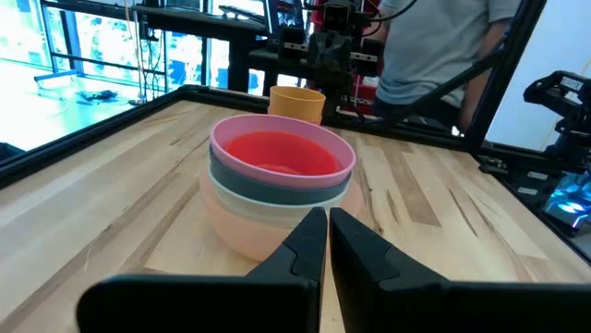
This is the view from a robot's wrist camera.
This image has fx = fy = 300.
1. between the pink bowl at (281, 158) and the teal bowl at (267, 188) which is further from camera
The pink bowl.
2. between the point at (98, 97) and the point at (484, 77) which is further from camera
The point at (98, 97).
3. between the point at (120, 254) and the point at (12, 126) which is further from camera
The point at (12, 126).
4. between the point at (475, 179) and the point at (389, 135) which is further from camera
The point at (389, 135).
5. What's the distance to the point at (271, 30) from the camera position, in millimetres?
1065 mm.
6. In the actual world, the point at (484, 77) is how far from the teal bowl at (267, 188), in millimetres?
707 mm.
